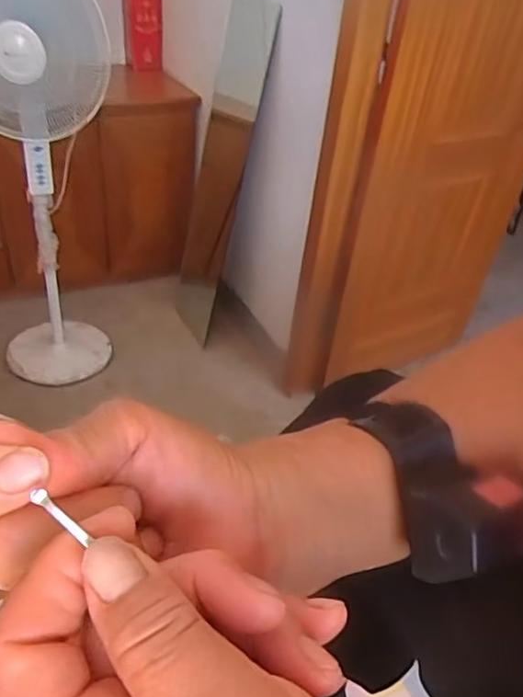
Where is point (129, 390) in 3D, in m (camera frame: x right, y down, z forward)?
(-0.522, 0.170, 2.254)

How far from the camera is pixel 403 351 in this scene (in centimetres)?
235.0

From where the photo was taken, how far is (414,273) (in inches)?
85.61

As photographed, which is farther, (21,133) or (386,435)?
(21,133)

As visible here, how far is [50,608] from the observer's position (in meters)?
0.130

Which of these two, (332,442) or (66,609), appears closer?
(66,609)

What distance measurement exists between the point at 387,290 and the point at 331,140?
1.886 feet

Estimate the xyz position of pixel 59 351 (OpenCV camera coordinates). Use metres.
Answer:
(-0.757, 0.017, 2.146)

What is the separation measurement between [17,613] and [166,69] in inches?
106.01

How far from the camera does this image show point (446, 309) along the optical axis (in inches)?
92.36

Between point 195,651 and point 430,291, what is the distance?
2.255 m

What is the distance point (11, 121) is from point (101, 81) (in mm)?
1111

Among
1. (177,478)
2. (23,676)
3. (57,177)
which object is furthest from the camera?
(57,177)

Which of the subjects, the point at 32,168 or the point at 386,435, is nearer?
the point at 386,435

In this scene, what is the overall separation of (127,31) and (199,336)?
1.318 m

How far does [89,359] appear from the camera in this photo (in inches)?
86.95

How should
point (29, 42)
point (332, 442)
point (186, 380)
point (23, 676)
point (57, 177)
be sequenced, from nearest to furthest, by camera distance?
point (23, 676), point (332, 442), point (29, 42), point (57, 177), point (186, 380)

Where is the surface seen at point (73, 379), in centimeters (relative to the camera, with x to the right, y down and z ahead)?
(-69.8, 11.9, 211.2)

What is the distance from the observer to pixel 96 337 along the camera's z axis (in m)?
2.259

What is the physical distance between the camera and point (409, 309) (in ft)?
7.408

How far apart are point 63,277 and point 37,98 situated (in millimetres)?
1233

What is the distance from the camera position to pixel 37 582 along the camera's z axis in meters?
0.132

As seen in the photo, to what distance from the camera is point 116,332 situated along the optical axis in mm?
2317
